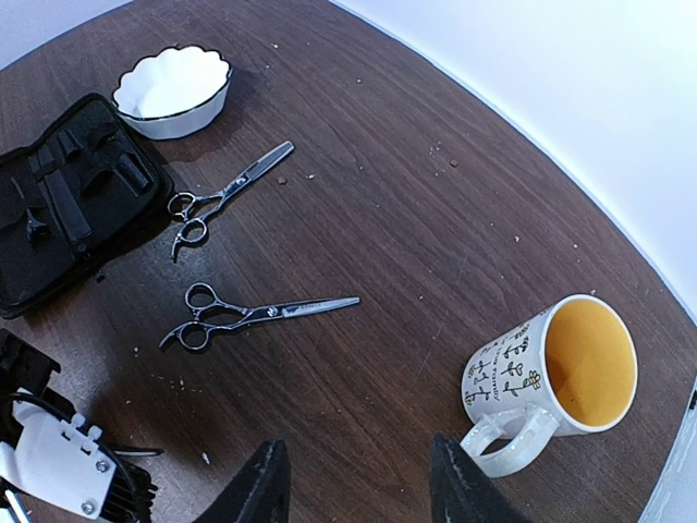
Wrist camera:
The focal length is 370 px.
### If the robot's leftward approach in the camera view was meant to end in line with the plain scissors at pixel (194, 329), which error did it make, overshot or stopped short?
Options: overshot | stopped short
stopped short

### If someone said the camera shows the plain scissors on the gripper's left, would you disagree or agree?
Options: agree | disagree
agree

